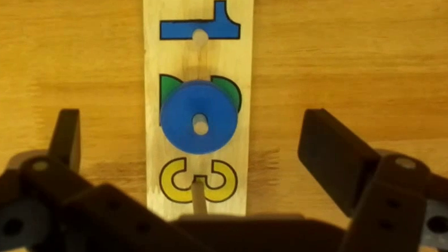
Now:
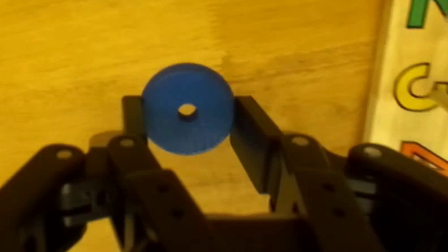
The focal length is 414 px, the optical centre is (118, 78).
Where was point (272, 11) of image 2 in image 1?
[93, 120]
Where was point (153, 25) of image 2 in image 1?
out of view
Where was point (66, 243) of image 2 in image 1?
on the gripper
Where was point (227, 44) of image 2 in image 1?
hidden
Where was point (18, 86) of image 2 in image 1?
out of view
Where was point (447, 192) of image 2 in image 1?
on the gripper
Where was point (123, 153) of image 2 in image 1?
on the gripper
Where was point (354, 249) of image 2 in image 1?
on the gripper
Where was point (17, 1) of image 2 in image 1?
out of view
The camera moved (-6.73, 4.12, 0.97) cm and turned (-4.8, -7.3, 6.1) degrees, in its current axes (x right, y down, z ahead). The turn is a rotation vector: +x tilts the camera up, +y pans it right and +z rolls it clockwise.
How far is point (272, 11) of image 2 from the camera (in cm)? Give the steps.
Match in image 1: (93, 120)
Lens distortion: small
Corrected for the turn = (93, 120) rotated by (4.8, 7.3, -6.1) degrees = (148, 85)
Disparity in x = 148 - 272 = -124 px
Pixels from centre = 148 - 118 = 30 px
Depth = (focal length · move right - pixels from centre · move ahead) / disparity = (414 · (-6.73) - 30 · 0.97) / (-124) = (-2786.22 - 29.1) / (-124) = -2815.32 / (-124) = 22.7 cm
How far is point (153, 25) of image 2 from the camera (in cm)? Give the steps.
Match in image 1: out of view, so can't triangulate
Depth by eye ≈ 24.5 cm
